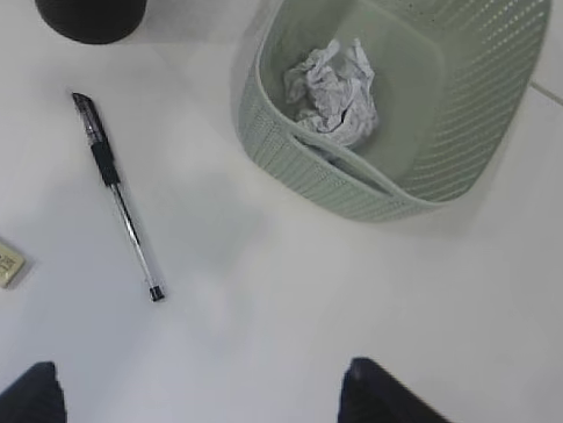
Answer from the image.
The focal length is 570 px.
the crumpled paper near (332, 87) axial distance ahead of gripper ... 30 cm
